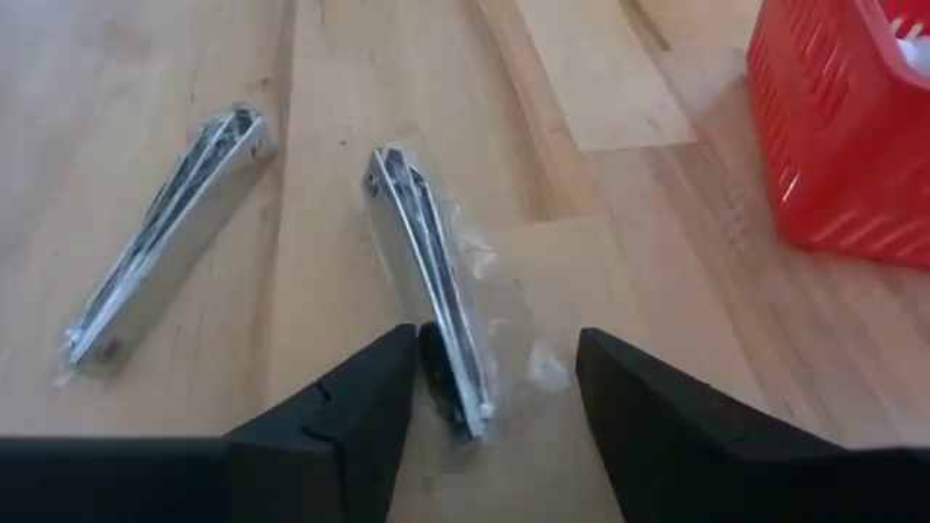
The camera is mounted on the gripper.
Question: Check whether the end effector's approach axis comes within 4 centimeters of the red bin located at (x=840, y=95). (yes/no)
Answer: No

